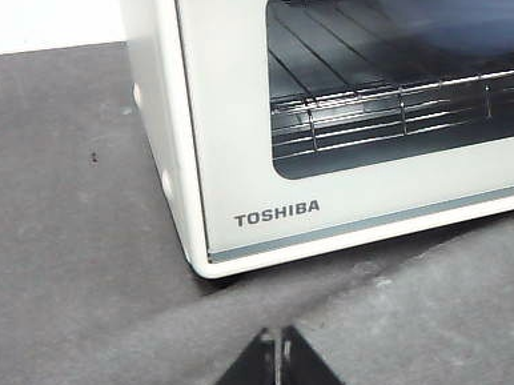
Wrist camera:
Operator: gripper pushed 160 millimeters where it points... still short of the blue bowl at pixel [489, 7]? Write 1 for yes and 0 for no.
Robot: 1
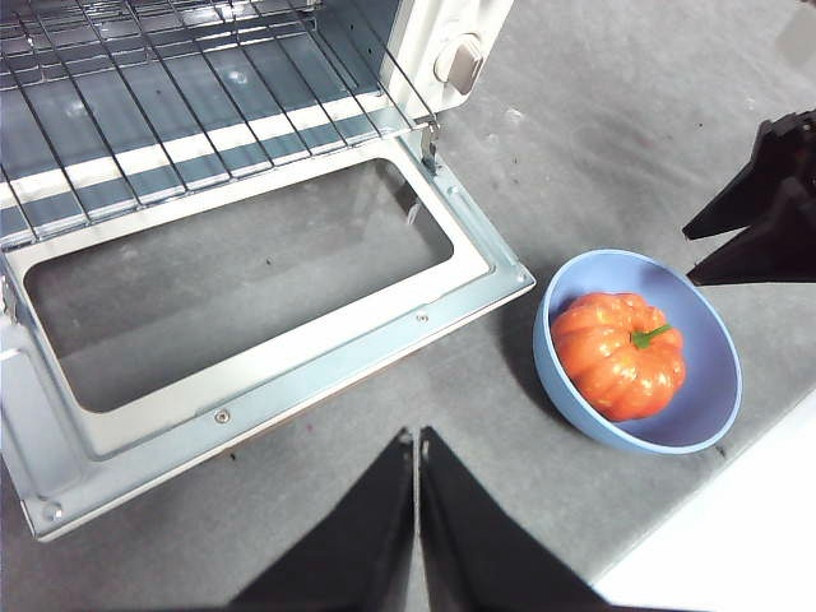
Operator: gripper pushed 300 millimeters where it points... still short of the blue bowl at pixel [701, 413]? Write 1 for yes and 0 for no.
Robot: 0
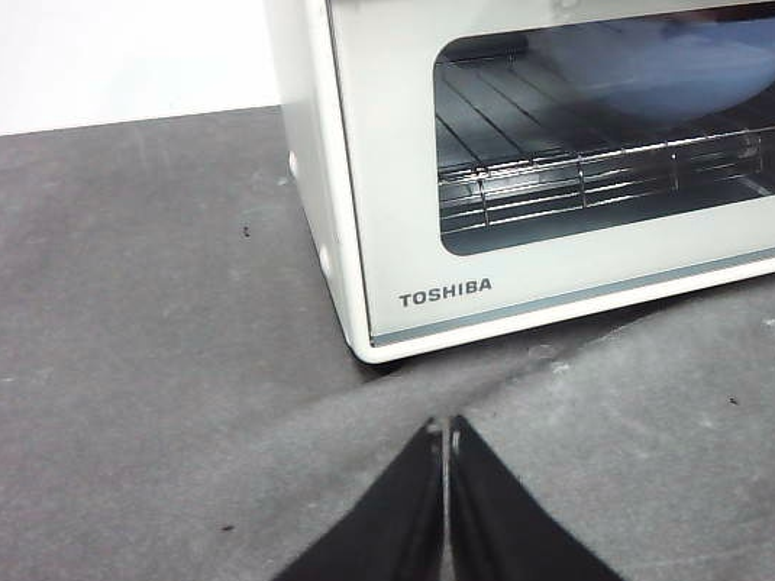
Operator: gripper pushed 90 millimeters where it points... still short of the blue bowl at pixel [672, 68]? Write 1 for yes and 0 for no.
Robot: 1
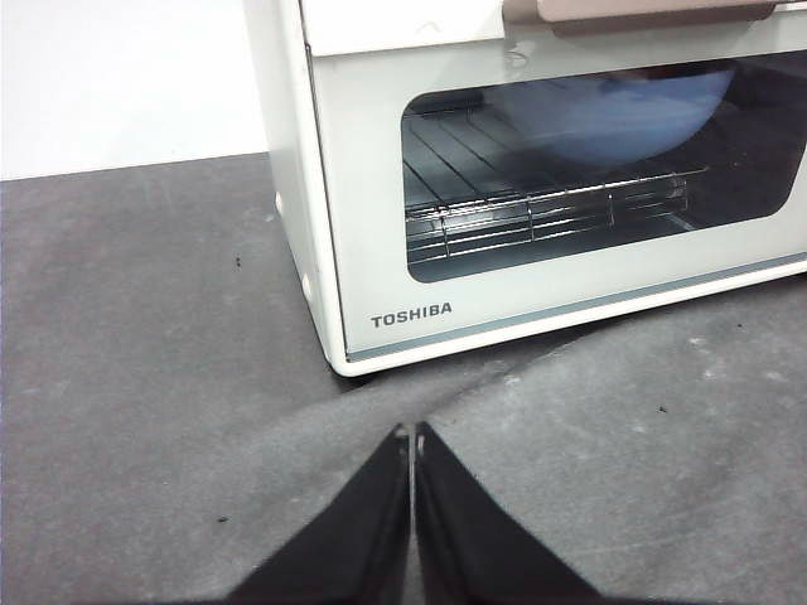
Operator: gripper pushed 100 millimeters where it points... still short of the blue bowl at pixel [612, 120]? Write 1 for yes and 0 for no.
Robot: 1
